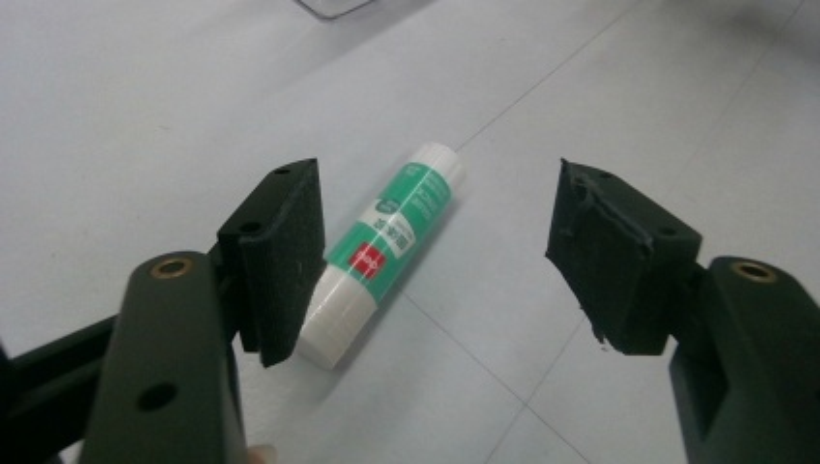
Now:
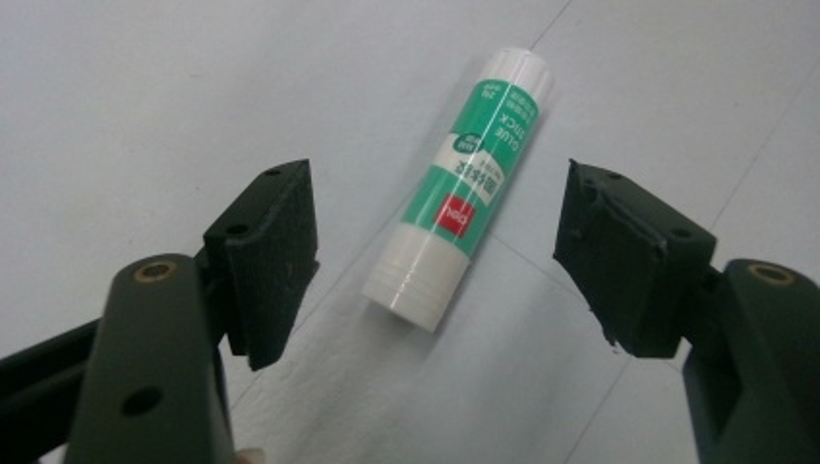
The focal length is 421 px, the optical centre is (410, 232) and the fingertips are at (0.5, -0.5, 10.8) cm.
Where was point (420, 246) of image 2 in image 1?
[335, 283]
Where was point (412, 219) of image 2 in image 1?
[335, 261]
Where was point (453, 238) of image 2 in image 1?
[363, 280]
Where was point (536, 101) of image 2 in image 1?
[449, 185]
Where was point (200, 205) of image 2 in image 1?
[136, 233]
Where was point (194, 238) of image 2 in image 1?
[122, 262]
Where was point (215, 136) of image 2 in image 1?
[169, 177]
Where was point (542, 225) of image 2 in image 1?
[448, 291]
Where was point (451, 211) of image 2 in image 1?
[365, 257]
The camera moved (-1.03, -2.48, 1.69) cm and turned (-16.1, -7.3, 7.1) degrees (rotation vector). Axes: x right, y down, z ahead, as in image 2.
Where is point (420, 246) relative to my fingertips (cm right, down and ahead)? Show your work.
Same point in image 1: (335, 283)
Lens distortion: small
Without the rotation = (335, 283) rotated by (16.1, 7.3, -7.1) degrees = (389, 170)
Parallax in y = 170 - 246 = -76 px
Pixels from centre = 170 - 232 = -62 px
Depth = (focal length × move down - pixels from centre × move ahead) / parallax = (421 × (-2.48) - (-62) × 1.69) / (-76) = (-1044.08 - (-104.78)) / (-76) = -939.3 / (-76) = 12.4 cm
Right of the camera = (x - centre x) × depth / focal length = (420 - 410) × 12.4 / 421 = 0.3 cm
Down from the camera = (y - centre y) × depth / focal length = (246 - 232) × 12.4 / 421 = 0.4 cm
From the fingertips = (right, down, depth) - fingertips = (0.3, 0.4, 12.4) - (0.5, -0.5, 10.8) = (-0.2, 0.9, 1.6) cm
Between the fingers? maybe
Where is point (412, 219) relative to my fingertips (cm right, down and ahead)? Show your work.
Same point in image 1: (335, 261)
Lens distortion: small
Without the rotation = (335, 261) rotated by (16.1, 7.3, -7.1) degrees = (386, 148)
Parallax in y = 148 - 219 = -71 px
Pixels from centre = 148 - 232 = -84 px
Depth = (focal length × move down - pixels from centre × move ahead) / parallax = (421 × (-2.48) - (-84) × 1.69) / (-71) = (-1044.08 - (-141.96)) / (-71) = -902.12 / (-71) = 12.7 cm
Right of the camera = (x - centre x) × depth / focal length = (412 - 410) × 12.7 / 421 = 0.1 cm
Down from the camera = (y - centre y) × depth / focal length = (219 - 232) × 12.7 / 421 = -0.4 cm
From the fingertips = (right, down, depth) - fingertips = (0.1, -0.4, 12.7) - (0.5, -0.5, 10.8) = (-0.4, 0.1, 1.9) cm
Between the fingers? no
